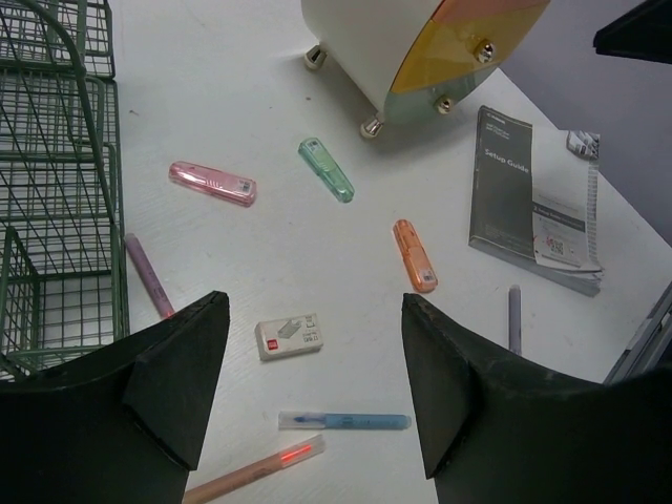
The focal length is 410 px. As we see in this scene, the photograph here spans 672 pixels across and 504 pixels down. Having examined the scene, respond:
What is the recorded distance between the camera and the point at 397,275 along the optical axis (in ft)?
1.449

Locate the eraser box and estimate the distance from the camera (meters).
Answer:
(288, 337), 0.358 meters

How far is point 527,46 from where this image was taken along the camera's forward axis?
2.307ft

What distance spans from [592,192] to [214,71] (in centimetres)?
53.8

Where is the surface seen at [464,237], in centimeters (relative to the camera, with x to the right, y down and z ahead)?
(16.5, -2.2, 49.8)

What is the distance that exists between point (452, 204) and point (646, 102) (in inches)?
15.04

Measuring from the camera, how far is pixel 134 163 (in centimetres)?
40.0

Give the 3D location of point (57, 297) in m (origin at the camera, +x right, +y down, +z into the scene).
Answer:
(-0.215, 0.033, 0.324)

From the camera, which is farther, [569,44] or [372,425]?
[569,44]

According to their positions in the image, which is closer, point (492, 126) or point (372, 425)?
point (372, 425)

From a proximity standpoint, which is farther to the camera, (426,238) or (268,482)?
(426,238)

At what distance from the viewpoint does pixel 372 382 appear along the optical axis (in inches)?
14.93

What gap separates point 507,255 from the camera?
1.628ft

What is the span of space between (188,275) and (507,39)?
0.431 meters

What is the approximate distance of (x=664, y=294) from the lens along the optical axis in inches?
22.62

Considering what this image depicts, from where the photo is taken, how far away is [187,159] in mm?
422

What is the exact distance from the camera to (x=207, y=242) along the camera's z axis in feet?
1.274
